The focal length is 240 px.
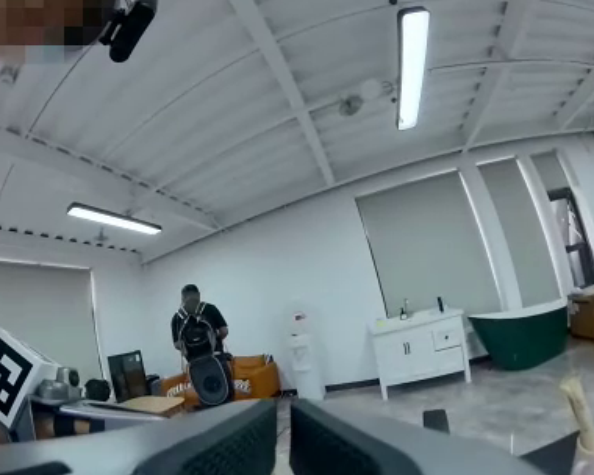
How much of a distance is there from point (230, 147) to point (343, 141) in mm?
1252

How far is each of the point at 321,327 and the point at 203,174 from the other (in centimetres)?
241.9

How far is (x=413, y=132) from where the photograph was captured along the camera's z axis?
2.712 metres

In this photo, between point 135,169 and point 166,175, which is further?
point 166,175

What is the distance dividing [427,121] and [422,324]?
2.292 m

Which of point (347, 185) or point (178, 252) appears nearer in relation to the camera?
point (347, 185)

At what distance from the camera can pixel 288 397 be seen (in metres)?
2.712

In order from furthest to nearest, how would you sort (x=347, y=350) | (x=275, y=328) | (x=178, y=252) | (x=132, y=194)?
(x=178, y=252) > (x=275, y=328) > (x=347, y=350) > (x=132, y=194)

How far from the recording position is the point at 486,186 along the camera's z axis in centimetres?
281.0

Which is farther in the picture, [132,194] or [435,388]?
[132,194]

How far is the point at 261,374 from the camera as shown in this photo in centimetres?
260.0

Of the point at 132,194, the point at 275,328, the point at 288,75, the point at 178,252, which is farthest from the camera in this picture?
the point at 178,252

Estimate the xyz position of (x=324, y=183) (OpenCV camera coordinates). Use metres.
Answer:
(0.369, -0.735, 3.231)

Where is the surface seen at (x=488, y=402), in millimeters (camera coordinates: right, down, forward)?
(1677, 1298, 1379)

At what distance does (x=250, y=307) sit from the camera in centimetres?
333.0

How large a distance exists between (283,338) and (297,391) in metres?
0.770

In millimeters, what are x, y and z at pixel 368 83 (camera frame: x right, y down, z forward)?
(526, -1160, 1642)

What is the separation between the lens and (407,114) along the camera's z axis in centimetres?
193.0

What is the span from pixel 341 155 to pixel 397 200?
0.978m

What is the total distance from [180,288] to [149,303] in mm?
922

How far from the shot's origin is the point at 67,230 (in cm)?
262.7

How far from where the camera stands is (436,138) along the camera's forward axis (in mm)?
2875

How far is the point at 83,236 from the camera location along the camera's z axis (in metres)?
2.938
